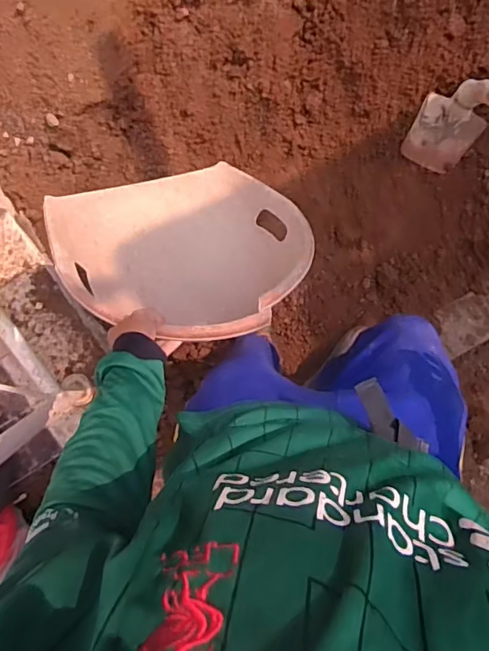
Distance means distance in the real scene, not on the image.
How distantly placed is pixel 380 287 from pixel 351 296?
78mm

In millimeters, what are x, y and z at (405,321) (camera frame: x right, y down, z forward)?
(265, -7, 859)

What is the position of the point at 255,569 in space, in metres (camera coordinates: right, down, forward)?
(0.006, 0.124, 0.267)

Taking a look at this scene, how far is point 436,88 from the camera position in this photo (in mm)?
1340

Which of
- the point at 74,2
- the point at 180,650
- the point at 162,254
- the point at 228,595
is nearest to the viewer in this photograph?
the point at 180,650

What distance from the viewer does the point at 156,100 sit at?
4.467 ft

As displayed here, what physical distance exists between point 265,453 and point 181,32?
1223 mm

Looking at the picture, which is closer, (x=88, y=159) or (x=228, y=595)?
(x=228, y=595)

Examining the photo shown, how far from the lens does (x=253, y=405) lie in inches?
23.33

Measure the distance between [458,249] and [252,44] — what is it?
0.742 metres

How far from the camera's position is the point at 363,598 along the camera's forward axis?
9.57 inches

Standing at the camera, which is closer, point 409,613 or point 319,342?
point 409,613

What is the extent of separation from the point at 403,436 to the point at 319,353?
0.899 metres

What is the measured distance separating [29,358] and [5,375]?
224mm

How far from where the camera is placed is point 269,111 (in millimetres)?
1348

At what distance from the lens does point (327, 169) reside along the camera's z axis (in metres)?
1.372

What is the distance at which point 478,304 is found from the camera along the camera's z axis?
1.414m

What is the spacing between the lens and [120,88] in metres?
1.352

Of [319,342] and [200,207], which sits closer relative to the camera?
[200,207]

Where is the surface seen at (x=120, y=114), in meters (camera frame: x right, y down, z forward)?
(-0.324, -0.551, 1.367)

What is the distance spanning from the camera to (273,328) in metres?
1.453

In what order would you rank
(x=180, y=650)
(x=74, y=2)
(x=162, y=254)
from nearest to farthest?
(x=180, y=650)
(x=162, y=254)
(x=74, y=2)

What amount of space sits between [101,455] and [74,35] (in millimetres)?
1220
